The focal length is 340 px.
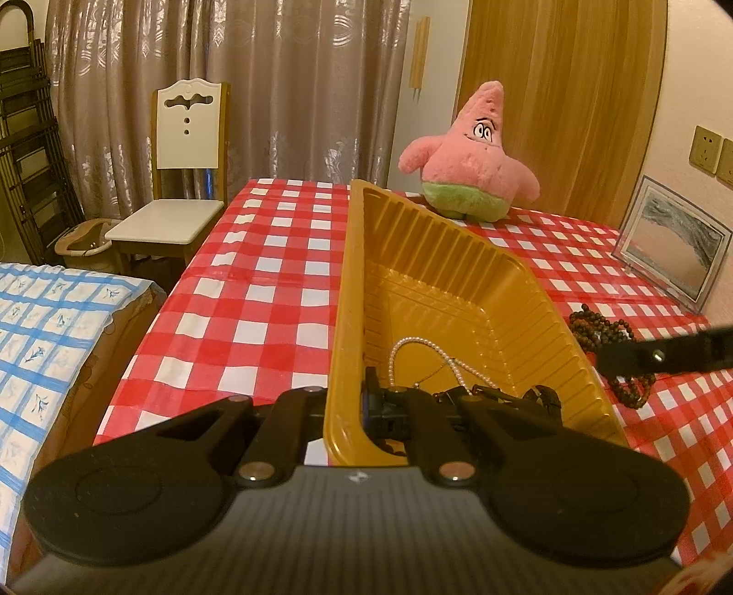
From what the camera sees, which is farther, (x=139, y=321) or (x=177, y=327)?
(x=139, y=321)

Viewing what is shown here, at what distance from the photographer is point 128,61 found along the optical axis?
103.6cm

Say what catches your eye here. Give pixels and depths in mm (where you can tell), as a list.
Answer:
- red-checked tablecloth [275,284]: 348 mm
- blue-checked bed [46,321]
- white chair [188,150]: 1251 mm
- pink star plush [472,160]: 479 mm
- dark bead necklace [600,327]
- white pearl necklace [412,348]

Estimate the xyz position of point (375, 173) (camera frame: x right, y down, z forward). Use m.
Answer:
(0.073, -0.510, 1.425)

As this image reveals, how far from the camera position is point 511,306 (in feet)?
1.067

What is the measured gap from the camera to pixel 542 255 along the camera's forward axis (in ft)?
1.596

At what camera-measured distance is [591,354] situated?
31.0 centimetres

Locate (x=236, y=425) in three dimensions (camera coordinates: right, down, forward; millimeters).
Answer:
(-29, 32, 73)

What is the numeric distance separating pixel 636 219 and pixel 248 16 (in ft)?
4.925

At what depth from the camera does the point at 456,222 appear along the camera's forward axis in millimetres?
549

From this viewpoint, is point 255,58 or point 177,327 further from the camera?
point 255,58

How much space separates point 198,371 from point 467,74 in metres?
0.609

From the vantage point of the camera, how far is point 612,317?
1.213 ft

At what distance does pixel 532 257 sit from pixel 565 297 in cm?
10.2

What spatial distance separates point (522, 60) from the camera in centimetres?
47.1

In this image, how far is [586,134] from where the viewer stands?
54.7 centimetres

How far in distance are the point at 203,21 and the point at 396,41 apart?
813 millimetres

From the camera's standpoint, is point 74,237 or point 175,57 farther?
point 74,237
